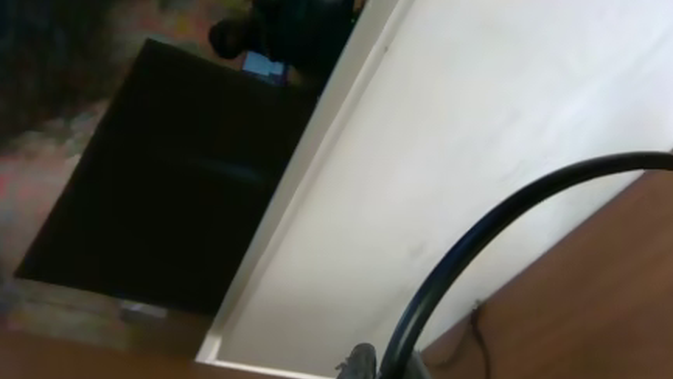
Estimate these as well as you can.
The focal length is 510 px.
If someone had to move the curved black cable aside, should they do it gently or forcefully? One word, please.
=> Gently
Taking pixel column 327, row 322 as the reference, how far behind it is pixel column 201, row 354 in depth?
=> Roughly 14.3 centimeters.
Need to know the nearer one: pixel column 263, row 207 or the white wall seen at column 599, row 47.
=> The white wall seen at column 599, row 47.
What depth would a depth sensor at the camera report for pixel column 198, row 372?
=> Roughly 103.4 centimeters.
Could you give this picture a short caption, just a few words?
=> Black cable curving past a white panel
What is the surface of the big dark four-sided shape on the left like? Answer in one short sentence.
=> It is almost uniformly black, with a faint bluish sheen near the middle.
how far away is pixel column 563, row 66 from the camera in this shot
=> Roughly 48.6 centimeters.
